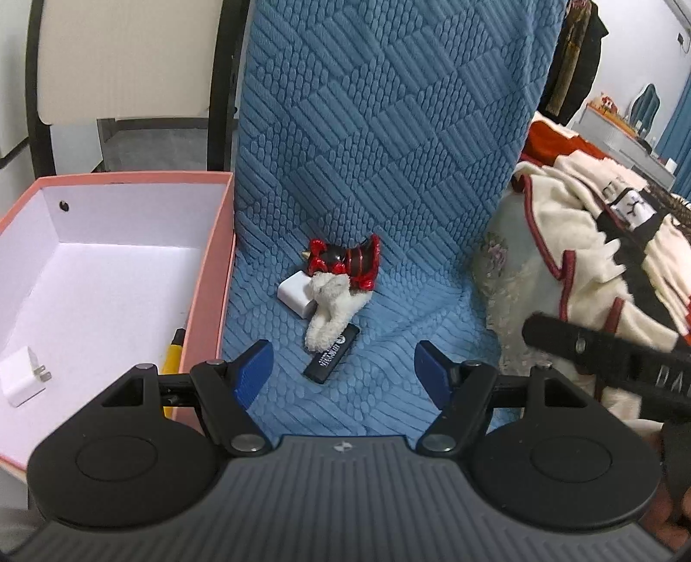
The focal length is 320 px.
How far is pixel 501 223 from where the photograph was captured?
446mm

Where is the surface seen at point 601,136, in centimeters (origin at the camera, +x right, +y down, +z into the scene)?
(168.7, -89.8, 149.6)

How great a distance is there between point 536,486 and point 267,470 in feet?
0.17

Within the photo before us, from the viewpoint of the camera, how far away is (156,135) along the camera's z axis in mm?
1517

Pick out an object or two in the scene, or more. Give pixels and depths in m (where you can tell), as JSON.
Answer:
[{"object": "white plush toy", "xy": [331, 303], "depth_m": 0.360}, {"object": "white plug adapter", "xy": [22, 376]}, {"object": "white charger block", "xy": [296, 298], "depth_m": 0.374}, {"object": "yellow-handled screwdriver", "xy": [173, 352], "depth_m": 0.284}, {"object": "open pink box", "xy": [207, 294], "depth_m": 0.257}]

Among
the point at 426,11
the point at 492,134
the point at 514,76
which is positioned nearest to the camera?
the point at 426,11

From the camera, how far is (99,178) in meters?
0.32

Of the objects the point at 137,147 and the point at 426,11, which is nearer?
the point at 426,11

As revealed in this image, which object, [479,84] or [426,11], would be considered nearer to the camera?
[426,11]

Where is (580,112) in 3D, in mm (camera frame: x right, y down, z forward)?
(1658, -1136, 1631)

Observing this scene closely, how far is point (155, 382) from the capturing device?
3.16 inches

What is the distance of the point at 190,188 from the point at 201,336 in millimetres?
210

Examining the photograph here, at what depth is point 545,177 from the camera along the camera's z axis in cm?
39.0

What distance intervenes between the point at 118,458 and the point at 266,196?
0.37 meters

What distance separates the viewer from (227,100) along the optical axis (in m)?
0.32

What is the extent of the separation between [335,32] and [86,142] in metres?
0.71

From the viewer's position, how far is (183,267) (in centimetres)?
39.8

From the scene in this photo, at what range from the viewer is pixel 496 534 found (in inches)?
1.36
